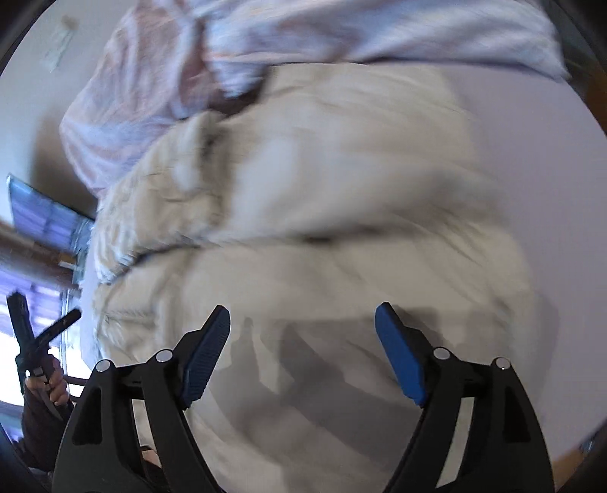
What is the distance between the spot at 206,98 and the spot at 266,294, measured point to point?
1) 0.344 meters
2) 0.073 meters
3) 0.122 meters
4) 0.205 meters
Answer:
1
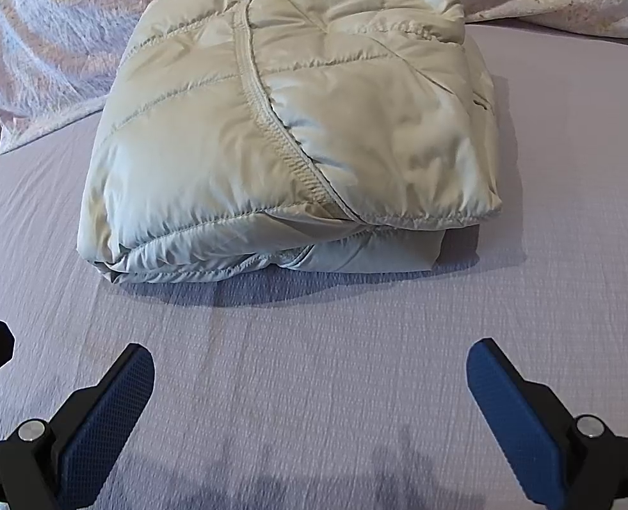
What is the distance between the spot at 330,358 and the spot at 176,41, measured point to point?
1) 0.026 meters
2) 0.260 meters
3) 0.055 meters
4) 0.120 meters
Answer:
2
